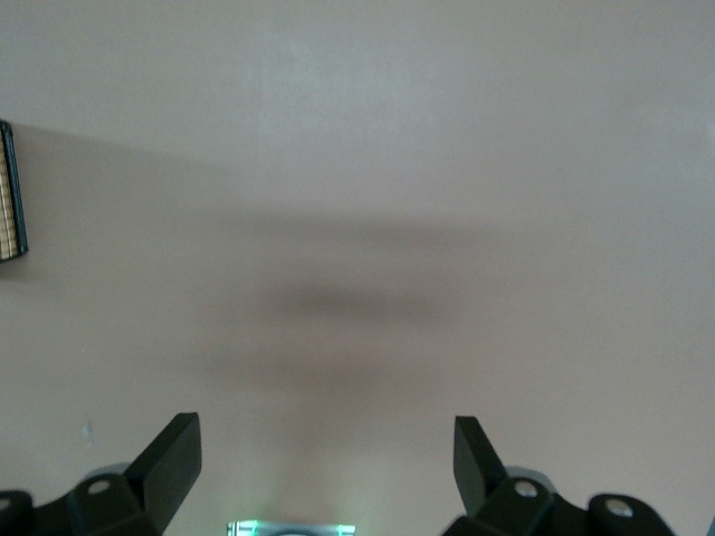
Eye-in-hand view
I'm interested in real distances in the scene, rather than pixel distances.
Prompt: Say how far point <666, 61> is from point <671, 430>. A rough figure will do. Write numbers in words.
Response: fifty-two centimetres

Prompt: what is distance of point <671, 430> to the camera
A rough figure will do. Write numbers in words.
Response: sixty-four centimetres

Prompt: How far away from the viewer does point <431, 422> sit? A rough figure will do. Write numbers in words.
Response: sixty-two centimetres

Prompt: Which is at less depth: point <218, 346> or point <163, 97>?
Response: point <163, 97>

